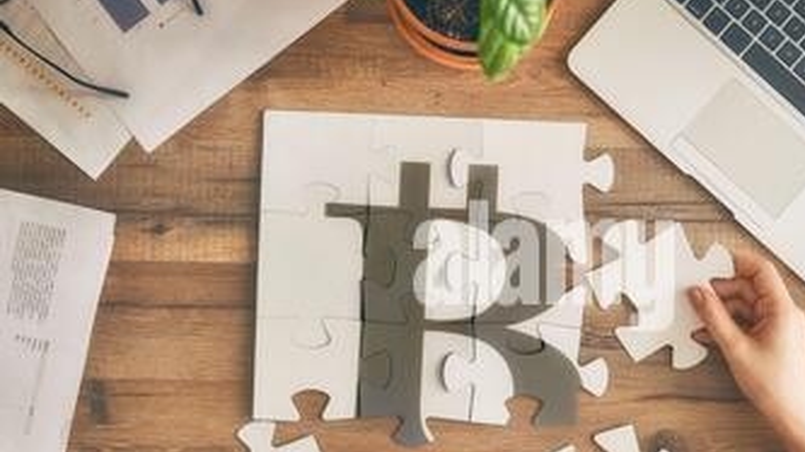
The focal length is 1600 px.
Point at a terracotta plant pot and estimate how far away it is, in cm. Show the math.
Location: (441, 39)
Edges: (402, 35), (554, 10)
Size in the image = √((554 − 402)² + (35 − 10)²) = 154 px
Physical size ≈ 12.3 cm
Depth = focal length × physical size / size in the image = 1600 × 12.3 / 154 = 127.8 cm
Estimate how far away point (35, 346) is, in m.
1.315
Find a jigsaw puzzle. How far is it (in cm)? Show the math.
Location: (421, 267)
Edges: (262, 259), (583, 291)
Size in the image = √((583 − 262)² + (291 − 259)²) = 323 px
Physical size ≈ 26.8 cm
Depth = focal length × physical size / size in the image = 1600 × 26.8 / 323 = 132.8 cm
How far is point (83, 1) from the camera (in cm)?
133.1
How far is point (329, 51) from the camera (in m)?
1.337
